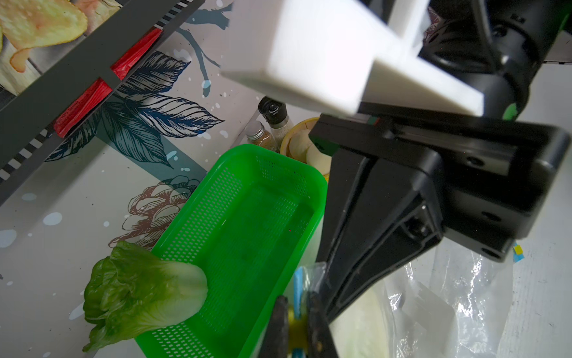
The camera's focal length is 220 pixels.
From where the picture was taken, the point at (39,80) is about 8.9 inches away.
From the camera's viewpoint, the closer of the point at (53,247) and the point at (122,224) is the point at (53,247).
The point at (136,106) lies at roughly 18.6 inches from the camera.
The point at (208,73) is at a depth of 23.0 inches.
